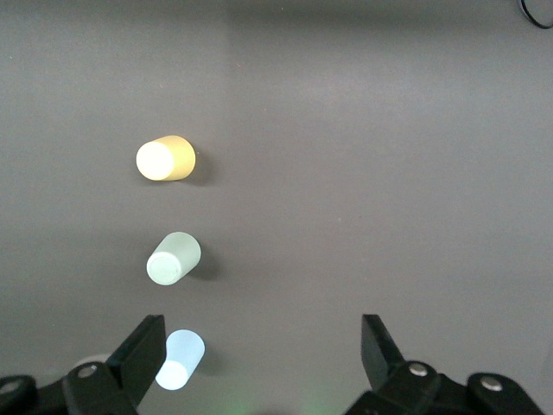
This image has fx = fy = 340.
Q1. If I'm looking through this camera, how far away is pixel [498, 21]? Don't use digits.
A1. Fifty-two centimetres.

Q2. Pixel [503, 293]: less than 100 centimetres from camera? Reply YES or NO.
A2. YES.

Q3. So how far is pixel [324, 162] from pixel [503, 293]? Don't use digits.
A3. Forty-one centimetres.

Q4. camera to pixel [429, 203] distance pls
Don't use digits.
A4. Fifty-eight centimetres.

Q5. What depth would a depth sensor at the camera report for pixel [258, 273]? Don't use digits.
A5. Sixty-one centimetres.

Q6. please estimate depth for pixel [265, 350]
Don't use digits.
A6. Sixty-five centimetres.

